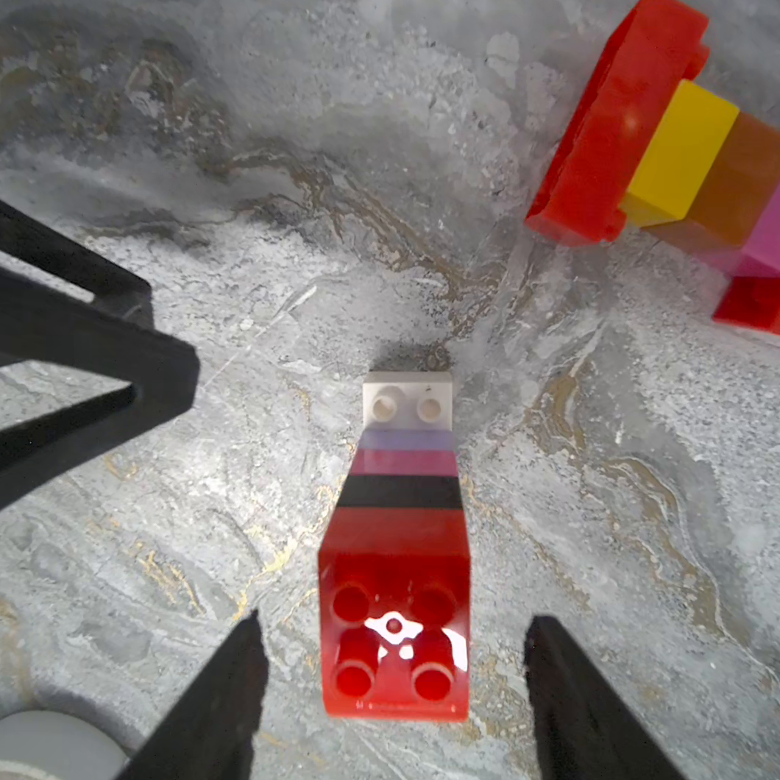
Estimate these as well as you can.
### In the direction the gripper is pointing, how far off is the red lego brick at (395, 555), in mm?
That'd be 13 mm.

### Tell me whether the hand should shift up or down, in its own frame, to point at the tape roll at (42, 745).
It's down.

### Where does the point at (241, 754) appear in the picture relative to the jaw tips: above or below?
The point at (241, 754) appears below the jaw tips in the picture.

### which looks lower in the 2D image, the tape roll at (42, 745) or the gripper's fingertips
In the 2D image, the tape roll at (42, 745) appears lower than the gripper's fingertips.

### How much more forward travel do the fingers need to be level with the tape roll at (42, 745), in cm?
5.7 cm forward.

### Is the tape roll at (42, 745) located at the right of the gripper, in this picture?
No.

